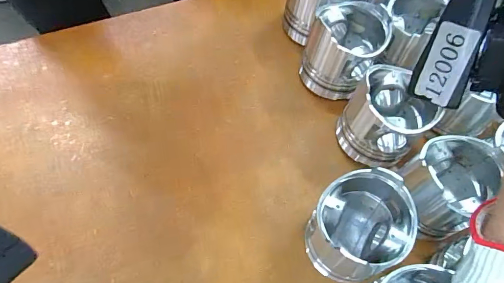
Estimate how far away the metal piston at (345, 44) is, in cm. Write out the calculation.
Opposite edges: (362, 1), (328, 100)
True span ≈ 12.9 cm
Apparent span = √((362 − 328)² + (100 − 1)²) = 105 px
Focal length ≈ 350 px
Distance = focal length × true span ÷ apparent span = 350 × 12.9 ÷ 105 = 43.0 cm
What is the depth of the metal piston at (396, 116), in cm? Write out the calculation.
Opposite edges: (411, 72), (339, 147)
True span ≈ 11.8 cm
Apparent span = √((411 − 339)² + (147 − 72)²) = 104 px
Distance = focal length × true span ÷ apparent span = 350 × 11.8 ÷ 104 = 39.7 cm
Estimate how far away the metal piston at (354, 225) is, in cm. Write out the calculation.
Opposite edges: (360, 169), (360, 282)
True span ≈ 10.9 cm
Apparent span = 282 − 169 = 113 px
Distance = focal length × true span ÷ apparent span = 350 × 10.9 ÷ 113 = 33.8 cm
